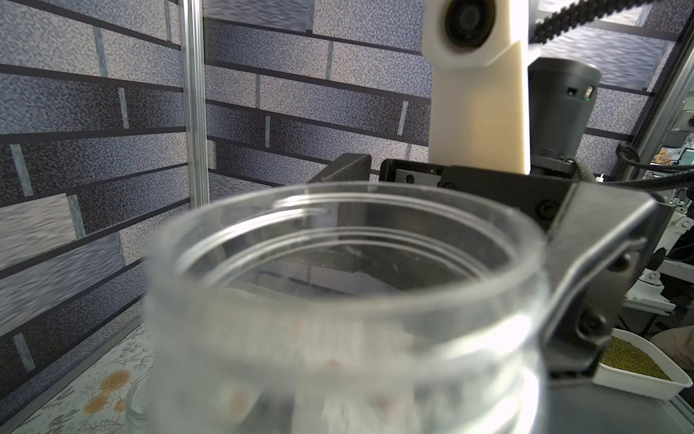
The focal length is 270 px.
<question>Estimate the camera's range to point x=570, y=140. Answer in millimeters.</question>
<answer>160 millimeters.</answer>
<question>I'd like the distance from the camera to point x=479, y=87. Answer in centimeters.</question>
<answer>11.7 centimeters.</answer>
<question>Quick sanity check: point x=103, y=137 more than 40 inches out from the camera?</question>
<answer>No.</answer>
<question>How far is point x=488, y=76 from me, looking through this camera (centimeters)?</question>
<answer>11.3 centimeters.</answer>
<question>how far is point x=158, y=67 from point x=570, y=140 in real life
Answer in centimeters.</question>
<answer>73.1 centimeters.</answer>
